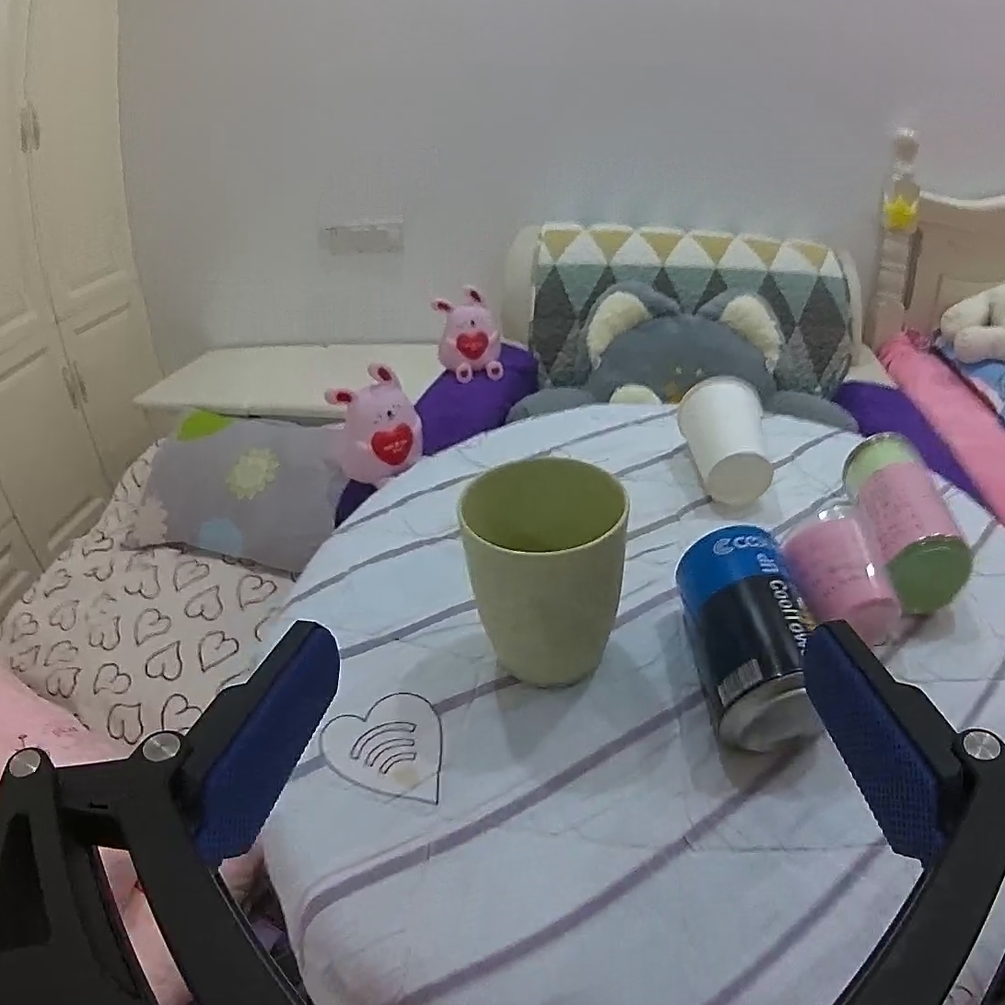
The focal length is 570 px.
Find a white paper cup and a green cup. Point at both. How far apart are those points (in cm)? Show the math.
White paper cup: pixel (726, 437), depth ≈ 41.7 cm
Green cup: pixel (543, 570), depth ≈ 23.3 cm
Gap in the image plane ≈ 14.4 cm
Depth gap = 41.7 - 23.3 = 18.4 cm
Total distance = √(gap in the image plane² + depth gap²) = √(14.4² + 18.4²) = 23.4 cm
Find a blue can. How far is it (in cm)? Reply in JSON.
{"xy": [750, 648], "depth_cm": 23.9}
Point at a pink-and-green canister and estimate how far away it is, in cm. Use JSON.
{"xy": [910, 533], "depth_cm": 29.8}
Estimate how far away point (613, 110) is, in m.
1.072
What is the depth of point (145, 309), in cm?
153.6
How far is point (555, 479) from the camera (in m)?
0.288
